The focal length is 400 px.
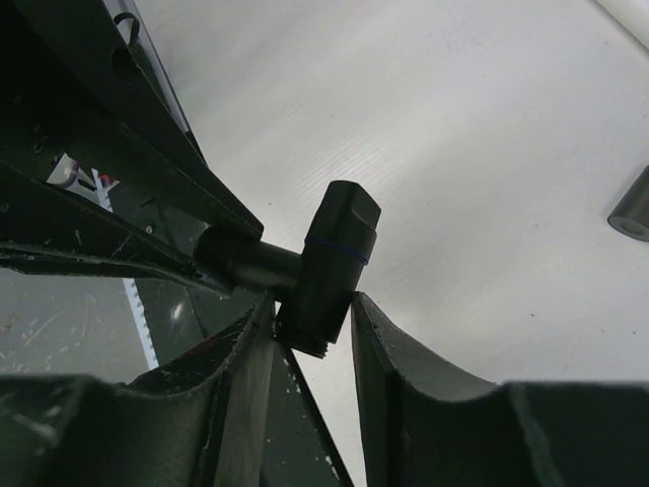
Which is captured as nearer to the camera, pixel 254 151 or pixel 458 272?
pixel 458 272

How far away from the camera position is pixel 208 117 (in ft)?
1.308

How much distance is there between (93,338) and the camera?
39.0cm

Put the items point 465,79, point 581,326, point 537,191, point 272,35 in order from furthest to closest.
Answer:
point 272,35 > point 465,79 > point 537,191 > point 581,326

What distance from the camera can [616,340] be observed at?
0.241 metres

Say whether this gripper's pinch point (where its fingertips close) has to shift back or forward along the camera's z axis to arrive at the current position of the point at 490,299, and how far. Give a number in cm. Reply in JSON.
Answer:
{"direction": "forward", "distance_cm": 12.3}

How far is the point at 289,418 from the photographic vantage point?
12.01 inches

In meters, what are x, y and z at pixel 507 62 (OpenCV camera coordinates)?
(0.139, -0.140, 0.299)

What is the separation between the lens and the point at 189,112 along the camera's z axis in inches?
16.10

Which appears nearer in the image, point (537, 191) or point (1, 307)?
point (537, 191)

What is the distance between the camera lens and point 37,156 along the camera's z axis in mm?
128

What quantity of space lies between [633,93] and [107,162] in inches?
12.53

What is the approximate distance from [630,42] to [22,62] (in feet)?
1.136

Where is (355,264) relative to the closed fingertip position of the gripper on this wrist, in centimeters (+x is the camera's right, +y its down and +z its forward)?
(1.5, -1.4, -0.9)

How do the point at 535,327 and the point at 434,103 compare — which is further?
the point at 434,103

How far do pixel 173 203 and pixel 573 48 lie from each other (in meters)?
0.300

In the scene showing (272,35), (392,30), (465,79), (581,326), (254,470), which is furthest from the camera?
(272,35)

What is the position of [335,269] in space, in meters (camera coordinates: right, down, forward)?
(0.004, 0.008, 0.136)

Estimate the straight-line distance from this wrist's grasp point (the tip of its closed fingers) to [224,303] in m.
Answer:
0.216

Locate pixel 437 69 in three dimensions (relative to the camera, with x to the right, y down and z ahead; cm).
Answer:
(9.1, -14.3, 31.8)

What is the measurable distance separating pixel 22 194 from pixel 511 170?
0.931 ft

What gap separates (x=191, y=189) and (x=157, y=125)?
0.024 meters

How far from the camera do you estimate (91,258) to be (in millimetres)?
106

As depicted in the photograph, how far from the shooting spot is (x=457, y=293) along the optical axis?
280 millimetres

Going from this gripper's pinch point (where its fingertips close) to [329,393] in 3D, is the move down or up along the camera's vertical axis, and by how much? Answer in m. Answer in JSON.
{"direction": "down", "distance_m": 0.090}

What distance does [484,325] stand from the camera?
0.270 meters

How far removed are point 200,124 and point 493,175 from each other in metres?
0.282
